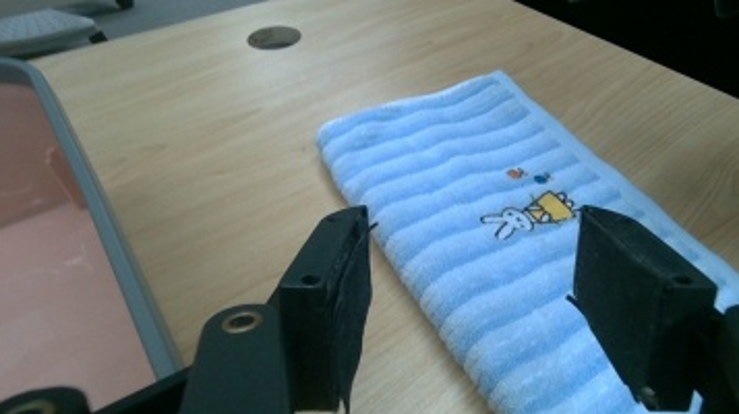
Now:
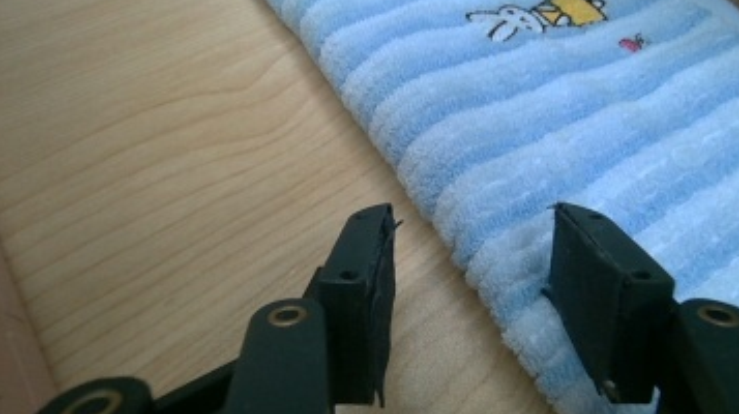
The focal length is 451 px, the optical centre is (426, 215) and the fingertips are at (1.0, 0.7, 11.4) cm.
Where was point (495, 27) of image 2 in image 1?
[500, 228]
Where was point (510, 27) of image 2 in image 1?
[509, 227]
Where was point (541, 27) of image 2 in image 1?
[530, 225]
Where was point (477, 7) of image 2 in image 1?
[487, 211]
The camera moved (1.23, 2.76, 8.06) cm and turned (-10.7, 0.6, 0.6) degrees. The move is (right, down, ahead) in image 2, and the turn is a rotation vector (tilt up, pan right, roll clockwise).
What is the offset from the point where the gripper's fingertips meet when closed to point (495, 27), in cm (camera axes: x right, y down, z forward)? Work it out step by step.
In image 1: (500, 228)
Lens distortion: small
Corrected for the turn = (500, 228) rotated by (10.7, -0.6, -0.6) degrees = (496, 142)
Disparity in y = 142 − 27 = 115 px
Pixels from centre = 142 − 215 = -73 px
Depth = (focal length × move down − pixels from centre × move ahead) / disparity = (451 × 2.76 − (-73) × 8.06) / 115 = (1244.76 − (-588.38)) / 115 = 1833.14 / 115 = 15.9 cm
Right of the camera = (x − centre x) × depth / focal length = (495 − 426) × 15.9 / 451 = 2.4 cm
Down from the camera = (y − centre y) × depth / focal length = (27 − 215) × 15.9 / 451 = -6.6 cm
Offset = (right, down, depth) − fingertips = (2.4, -6.6, 15.9) − (1.0, 0.7, 11.4) = (1.4, -7.3, 4.5) cm
Between the fingers? no
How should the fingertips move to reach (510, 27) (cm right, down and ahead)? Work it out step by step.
In image 1: (509, 227)
Lens distortion: small
Corrected for the turn = (509, 227) rotated by (10.7, -0.6, -0.6) degrees = (505, 141)
Disparity in y = 141 − 27 = 114 px
Pixels from centre = 141 − 215 = -74 px
Depth = (focal length × move down − pixels from centre × move ahead) / disparity = (451 × 2.76 − (-74) × 8.06) / 114 = (1244.76 − (-596.44)) / 114 = 1841.2 / 114 = 16.2 cm
Right of the camera = (x − centre x) × depth / focal length = (510 − 426) × 16.2 / 451 = 3.0 cm
Down from the camera = (y − centre y) × depth / focal length = (27 − 215) × 16.2 / 451 = -6.8 cm
Offset = (right, down, depth) − fingertips = (3.0, -6.8, 16.2) − (1.0, 0.7, 11.4) = (2.0, -7.5, 4.8) cm
Between the fingers? no
